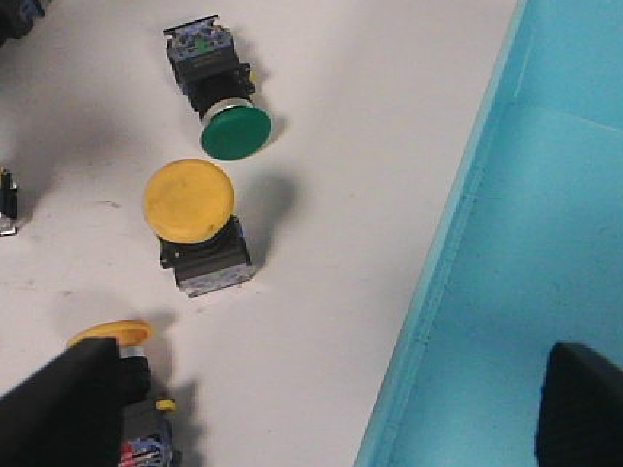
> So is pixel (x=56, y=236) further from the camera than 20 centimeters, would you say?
yes
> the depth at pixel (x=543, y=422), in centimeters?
approx. 11.5 centimeters
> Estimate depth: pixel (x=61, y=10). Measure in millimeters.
approx. 447 millimeters
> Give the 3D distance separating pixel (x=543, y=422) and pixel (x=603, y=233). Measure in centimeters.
approx. 28.3 centimeters
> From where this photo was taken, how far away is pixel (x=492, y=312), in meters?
approx. 0.355 meters
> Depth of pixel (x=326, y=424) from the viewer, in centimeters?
approx. 34.1 centimeters
